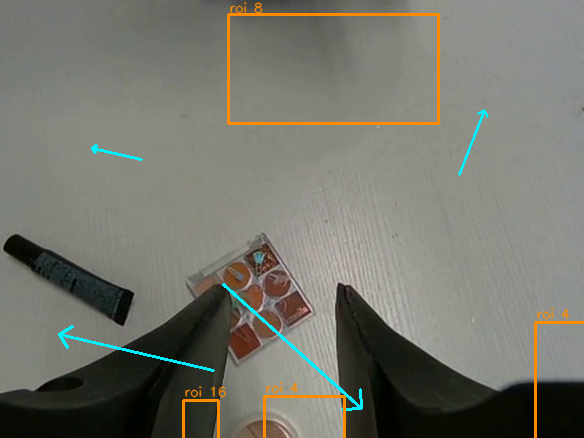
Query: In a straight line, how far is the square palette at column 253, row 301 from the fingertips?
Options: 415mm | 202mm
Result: 202mm
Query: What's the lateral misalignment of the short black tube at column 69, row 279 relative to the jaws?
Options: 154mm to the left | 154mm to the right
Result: 154mm to the left
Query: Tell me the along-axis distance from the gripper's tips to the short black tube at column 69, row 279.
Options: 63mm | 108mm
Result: 108mm
